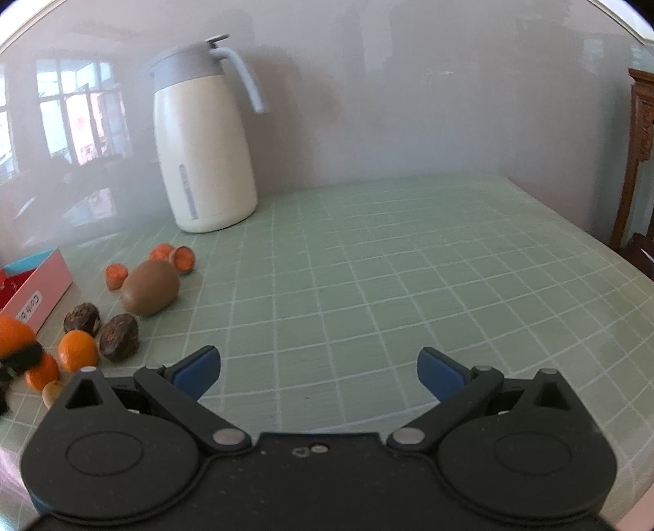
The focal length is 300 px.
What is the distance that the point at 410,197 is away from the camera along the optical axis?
413 millimetres

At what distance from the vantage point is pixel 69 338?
0.597 feet

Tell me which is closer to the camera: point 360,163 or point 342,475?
point 342,475

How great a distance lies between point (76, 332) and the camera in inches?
7.41

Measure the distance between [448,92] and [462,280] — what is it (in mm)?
388

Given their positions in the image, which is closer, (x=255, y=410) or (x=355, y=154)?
(x=255, y=410)

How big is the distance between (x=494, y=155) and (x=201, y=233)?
544 mm

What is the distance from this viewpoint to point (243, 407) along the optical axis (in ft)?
0.553

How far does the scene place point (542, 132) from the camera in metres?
0.468

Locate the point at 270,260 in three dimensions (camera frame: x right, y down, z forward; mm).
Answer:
(-52, -19, 310)

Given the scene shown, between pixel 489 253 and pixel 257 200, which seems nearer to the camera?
pixel 489 253

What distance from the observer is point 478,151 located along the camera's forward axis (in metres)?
0.487

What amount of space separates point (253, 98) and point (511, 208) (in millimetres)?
377

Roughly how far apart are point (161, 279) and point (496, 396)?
0.259m

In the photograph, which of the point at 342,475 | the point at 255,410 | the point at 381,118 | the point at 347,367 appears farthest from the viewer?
the point at 381,118

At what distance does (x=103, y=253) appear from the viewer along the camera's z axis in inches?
15.56

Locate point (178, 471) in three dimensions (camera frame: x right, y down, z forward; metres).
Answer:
(-0.026, 0.035, 0.043)

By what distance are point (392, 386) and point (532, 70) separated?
662 millimetres

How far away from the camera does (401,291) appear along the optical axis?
0.246 m

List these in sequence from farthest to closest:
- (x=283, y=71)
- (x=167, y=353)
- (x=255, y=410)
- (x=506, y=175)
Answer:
(x=506, y=175) → (x=283, y=71) → (x=167, y=353) → (x=255, y=410)

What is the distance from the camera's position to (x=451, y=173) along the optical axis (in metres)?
0.502

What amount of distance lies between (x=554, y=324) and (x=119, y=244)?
56.0 centimetres

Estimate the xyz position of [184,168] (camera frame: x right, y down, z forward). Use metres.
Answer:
(-0.173, -0.138, 0.338)
